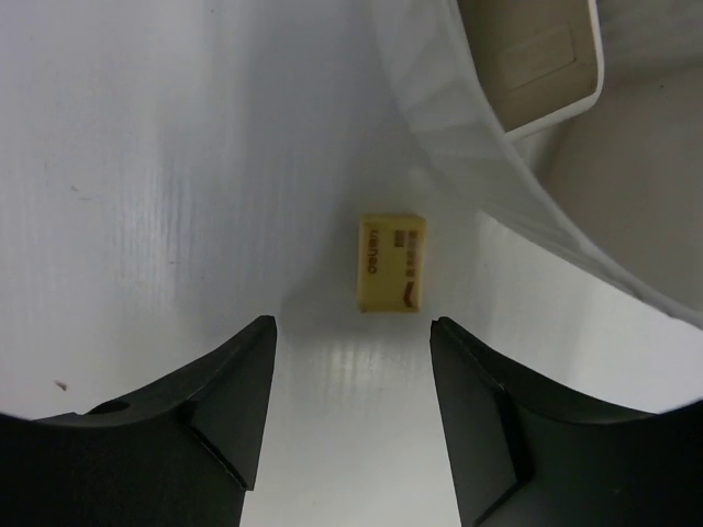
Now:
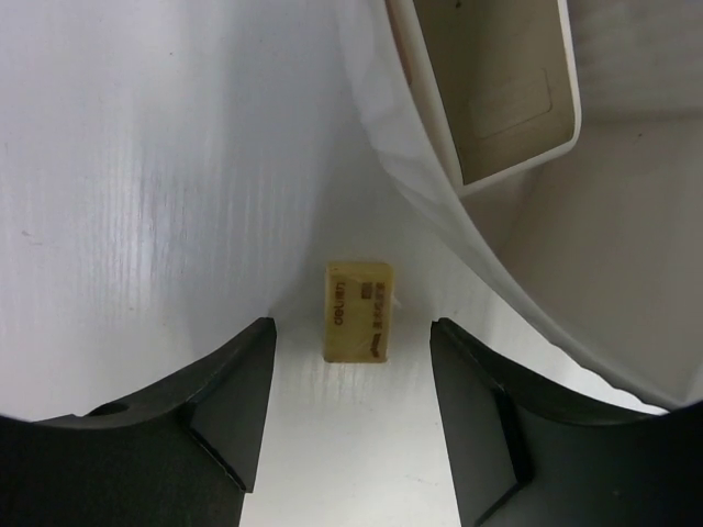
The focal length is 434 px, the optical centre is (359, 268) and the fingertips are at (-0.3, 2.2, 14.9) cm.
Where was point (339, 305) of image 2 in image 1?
[373, 253]
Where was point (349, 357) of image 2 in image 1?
[382, 306]
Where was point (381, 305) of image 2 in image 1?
[414, 253]
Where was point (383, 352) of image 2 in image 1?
[416, 302]
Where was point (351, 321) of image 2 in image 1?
[384, 269]
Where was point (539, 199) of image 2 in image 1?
[567, 153]
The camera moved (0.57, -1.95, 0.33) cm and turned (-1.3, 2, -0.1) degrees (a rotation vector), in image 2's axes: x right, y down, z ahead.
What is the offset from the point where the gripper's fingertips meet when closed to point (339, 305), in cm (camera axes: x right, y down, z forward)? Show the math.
In image 1: (373, 253)
Lens distortion: small
Corrected for the turn = (373, 253) rotated by (1.3, -2, 0.1) degrees = (358, 243)
Disparity in y = 243 - 305 = -62 px
Pixels from centre = 243 - 268 = -25 px
Depth = (focal length * move down - pixels from centre * move ahead) / disparity = (434 * (-1.95) - (-25) * 0.33) / (-62) = (-846.3 - (-8.25)) / (-62) = -838.05 / (-62) = 13.5 cm
Right of the camera = (x - centre x) * depth / focal length = (339 - 359) * 13.5 / 434 = -0.6 cm
Down from the camera = (y - centre y) * depth / focal length = (305 - 268) * 13.5 / 434 = 1.2 cm
From the fingertips = (right, down, depth) - fingertips = (-0.6, 1.2, 13.5) - (-0.3, 2.2, 14.9) = (-0.3, -1.0, -1.4) cm
Would closing now pinch that exact spot? maybe
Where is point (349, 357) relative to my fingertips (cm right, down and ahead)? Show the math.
In image 1: (382, 306)
Lens distortion: small
Corrected for the turn = (382, 306) rotated by (1.3, -2, 0.1) degrees = (367, 296)
Disparity in y = 296 - 357 = -61 px
Pixels from centre = 296 - 268 = 28 px
Depth = (focal length * move down - pixels from centre * move ahead) / disparity = (434 * (-1.95) - 28 * 0.33) / (-61) = (-846.3 - 9.24) / (-61) = -855.54 / (-61) = 14.0 cm
Right of the camera = (x - centre x) * depth / focal length = (349 - 359) * 14.0 / 434 = -0.3 cm
Down from the camera = (y - centre y) * depth / focal length = (357 - 268) * 14.0 / 434 = 2.9 cm
From the fingertips = (right, down, depth) - fingertips = (-0.3, 2.9, 14.0) - (-0.3, 2.2, 14.9) = (0.0, 0.7, -0.9) cm
Would closing now pinch that exact spot? yes
